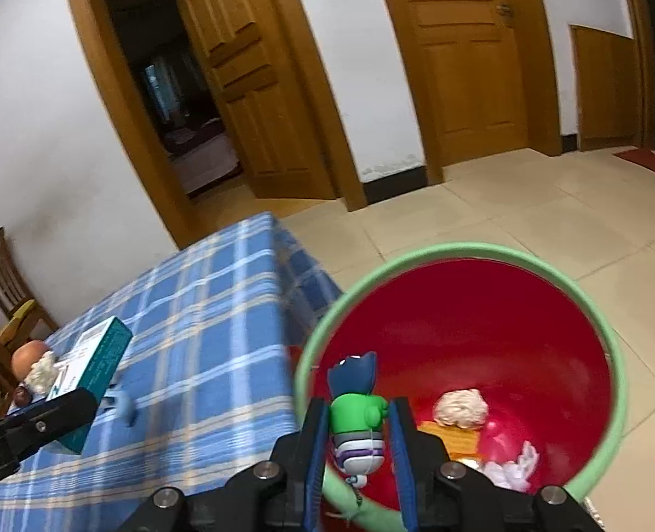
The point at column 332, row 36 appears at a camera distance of 126 centimetres.
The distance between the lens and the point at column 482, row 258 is 28 centimetres.
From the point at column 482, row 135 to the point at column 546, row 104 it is 49 centimetres.
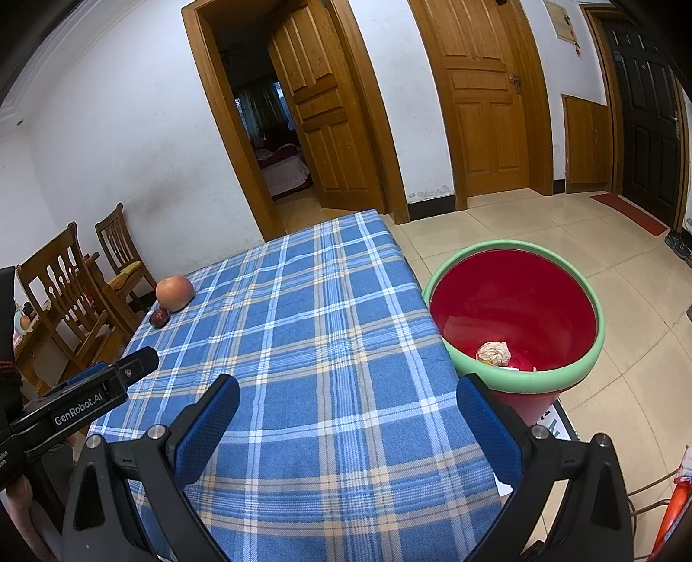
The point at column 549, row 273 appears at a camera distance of 31 centimetres.
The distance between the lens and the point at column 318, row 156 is 201 centimetres.
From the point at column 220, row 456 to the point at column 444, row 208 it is 184 centimetres.
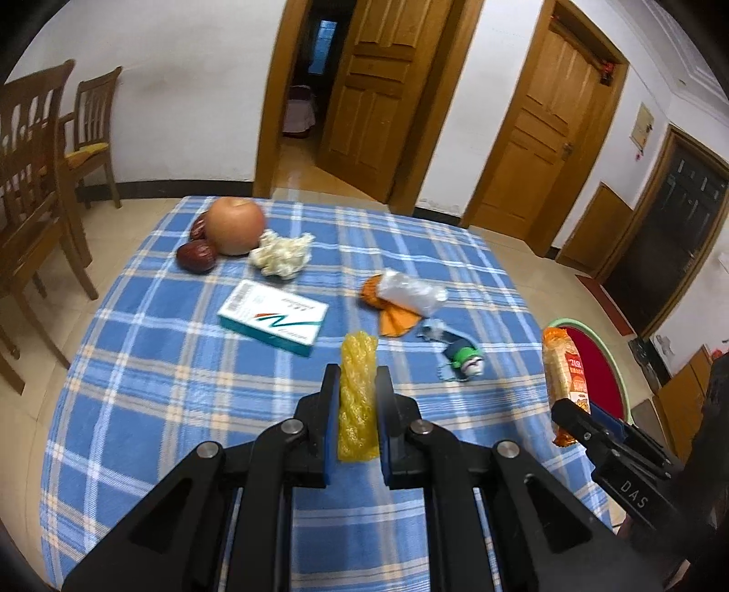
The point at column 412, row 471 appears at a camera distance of 6 centimetres.
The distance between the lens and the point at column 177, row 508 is 4 centimetres.
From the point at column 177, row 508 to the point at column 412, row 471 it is 6 centimetres.
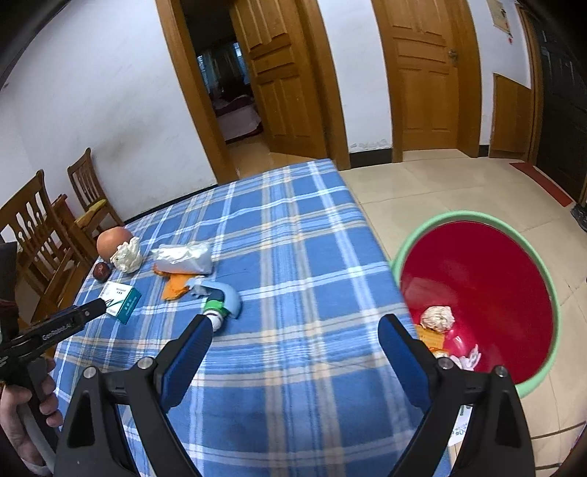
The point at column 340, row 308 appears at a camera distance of 18 centimetres.
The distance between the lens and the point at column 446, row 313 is 34 centimetres.
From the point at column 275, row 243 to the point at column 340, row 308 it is 11 centimetres.
